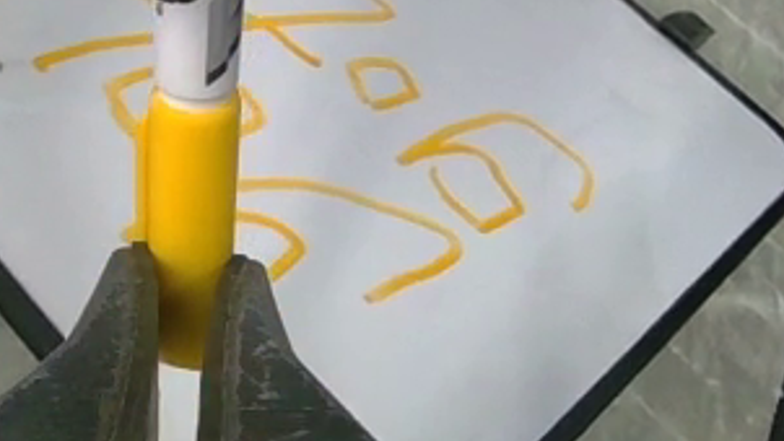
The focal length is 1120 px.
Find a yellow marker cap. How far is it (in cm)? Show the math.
Pixel: (185, 138)
Opposite edges: (133, 226), (235, 230)
Apparent span = √((235 − 133)² + (230 − 226)²) = 102 px
Real span ≈ 1.3 cm
Depth = focal length × real span ÷ apparent span = 1120 × 1.3 ÷ 102 = 14.3 cm
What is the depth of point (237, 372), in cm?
10.2
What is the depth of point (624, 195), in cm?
33.9
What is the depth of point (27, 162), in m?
0.255
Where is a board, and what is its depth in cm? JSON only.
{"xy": [515, 177], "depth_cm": 32.2}
